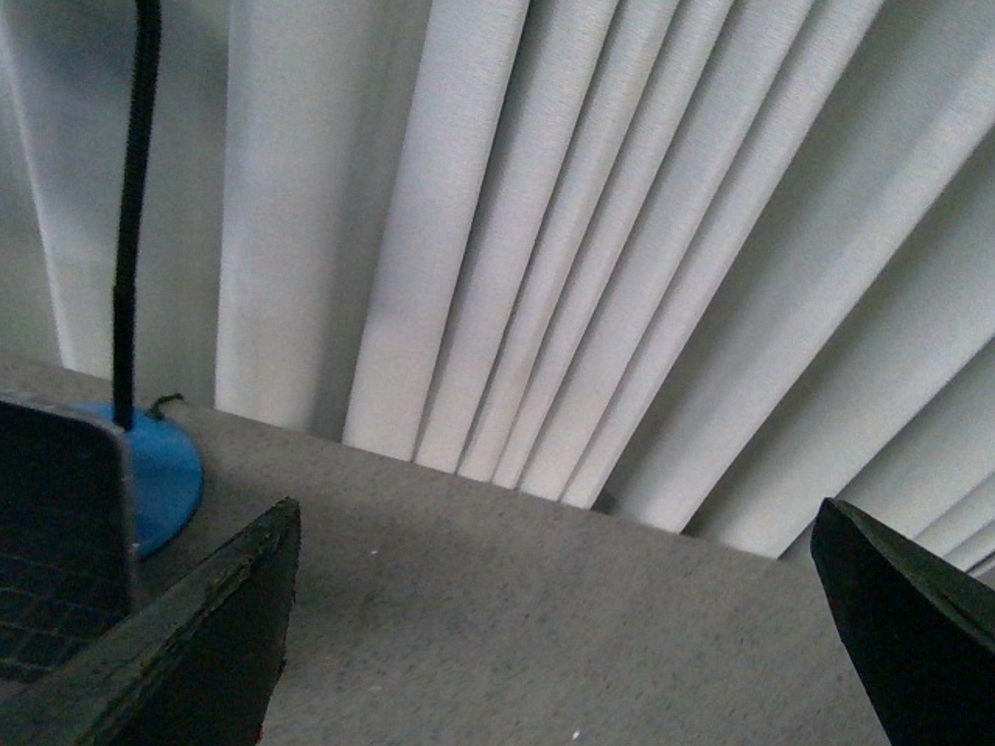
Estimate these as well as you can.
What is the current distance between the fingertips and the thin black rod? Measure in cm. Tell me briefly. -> Close to 34.6 cm.
